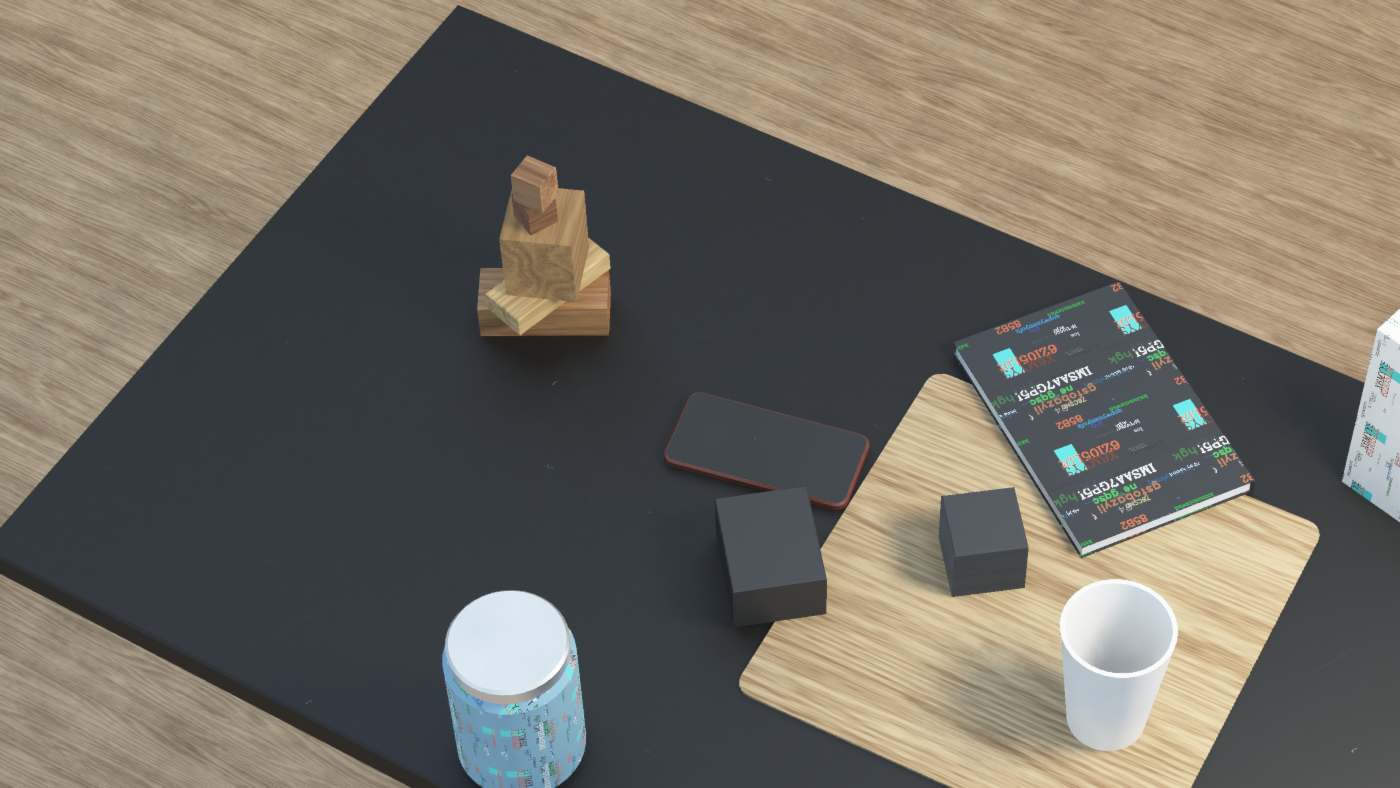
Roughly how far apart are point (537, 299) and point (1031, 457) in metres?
0.38

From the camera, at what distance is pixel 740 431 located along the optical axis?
226.4 centimetres

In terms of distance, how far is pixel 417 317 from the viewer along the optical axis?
7.706ft

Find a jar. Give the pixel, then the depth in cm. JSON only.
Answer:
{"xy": [514, 691], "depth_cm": 198.8}

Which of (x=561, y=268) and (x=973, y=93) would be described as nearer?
(x=561, y=268)

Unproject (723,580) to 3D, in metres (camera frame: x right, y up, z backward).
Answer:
(0.017, -0.133, -2.194)

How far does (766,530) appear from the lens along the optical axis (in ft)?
7.09

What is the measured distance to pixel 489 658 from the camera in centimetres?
200.3

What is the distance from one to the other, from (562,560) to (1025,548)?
332mm

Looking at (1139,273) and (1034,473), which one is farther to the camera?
(1139,273)

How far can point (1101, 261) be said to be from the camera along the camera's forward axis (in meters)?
3.22

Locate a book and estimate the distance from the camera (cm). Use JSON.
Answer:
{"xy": [1102, 419], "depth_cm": 225.2}

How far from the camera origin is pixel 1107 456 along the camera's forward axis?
2231mm

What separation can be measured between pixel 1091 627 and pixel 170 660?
0.65 m

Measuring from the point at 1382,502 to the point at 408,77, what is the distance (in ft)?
2.79

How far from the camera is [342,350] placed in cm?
233.1

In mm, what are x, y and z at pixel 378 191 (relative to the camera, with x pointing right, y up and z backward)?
(-253, 160, -2428)

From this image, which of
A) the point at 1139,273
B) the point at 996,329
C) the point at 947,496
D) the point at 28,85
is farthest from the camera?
the point at 28,85

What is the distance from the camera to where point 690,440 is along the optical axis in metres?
2.26
